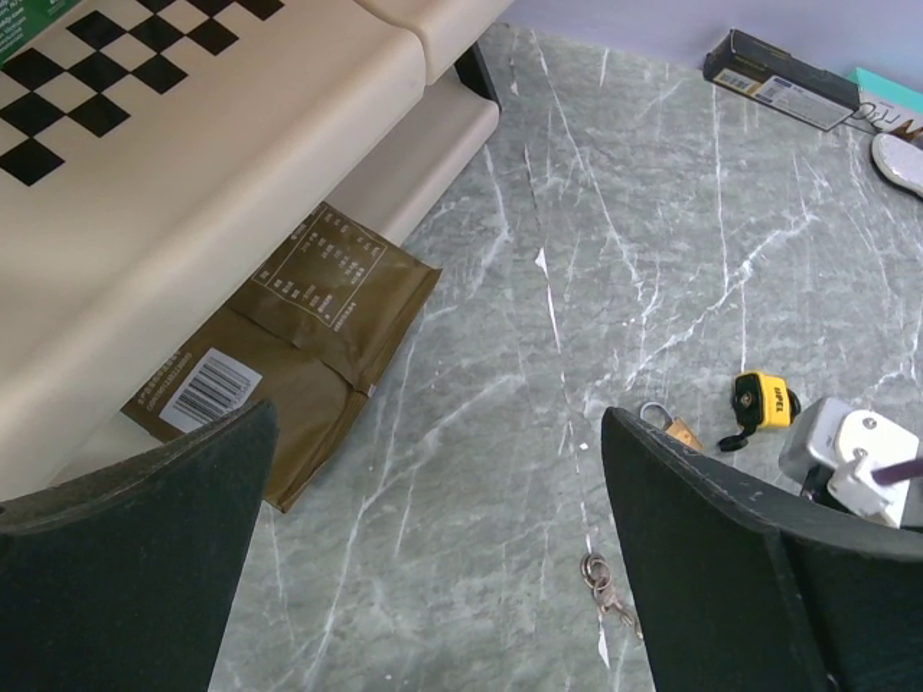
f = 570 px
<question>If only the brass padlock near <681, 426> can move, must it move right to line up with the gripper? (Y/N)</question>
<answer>N.</answer>
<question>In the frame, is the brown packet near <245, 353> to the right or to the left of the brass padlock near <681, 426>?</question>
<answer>left</answer>
